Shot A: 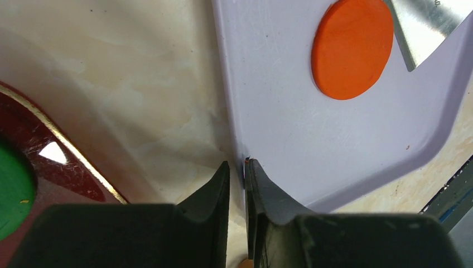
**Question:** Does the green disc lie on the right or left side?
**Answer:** left

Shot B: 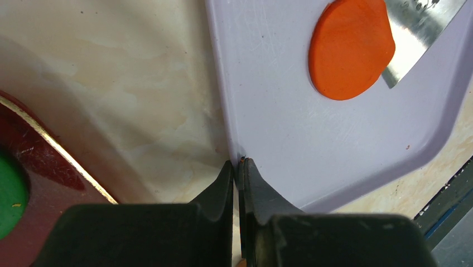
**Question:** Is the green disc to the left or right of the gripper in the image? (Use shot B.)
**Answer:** left

